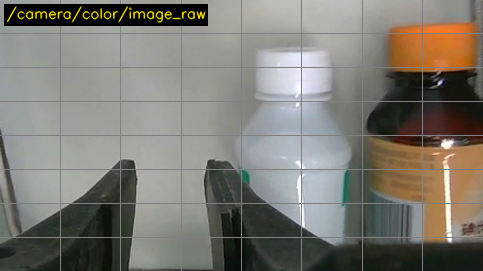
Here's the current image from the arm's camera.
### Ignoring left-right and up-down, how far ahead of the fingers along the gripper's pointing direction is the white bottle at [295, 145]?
1.1 centimetres

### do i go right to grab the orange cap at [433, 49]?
yep

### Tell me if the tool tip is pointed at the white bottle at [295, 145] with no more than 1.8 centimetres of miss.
nope

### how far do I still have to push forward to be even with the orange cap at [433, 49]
2.9 centimetres

